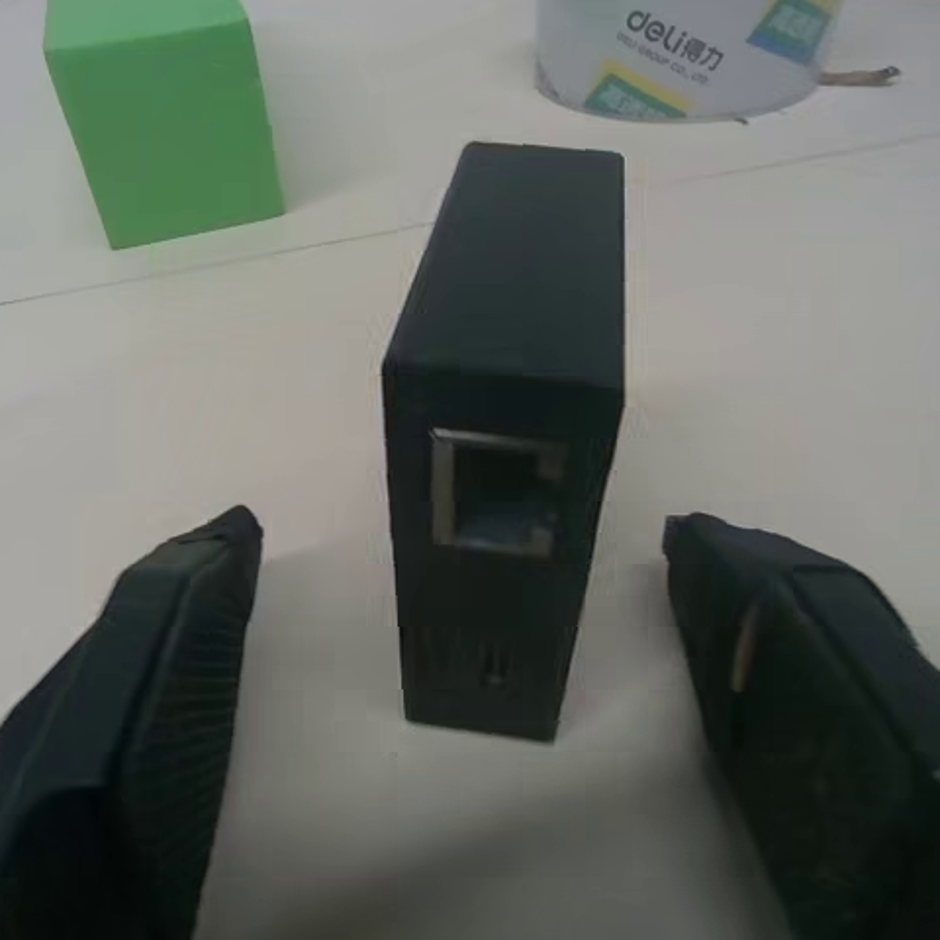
**To pick up the small black box, how wide is it across in centimetres? Roughly is fine. Answer in a sentence.**
I'd say 2cm.

**Along the viewing direction, how far away is the small black box in centimetres? Roughly is fine. Answer in a sentence.**
That's 7cm.

**Tell me how long the small black box is, end to end. (in centimetres) Roughly is fine. Tell me briefly.**
Probably 8cm.

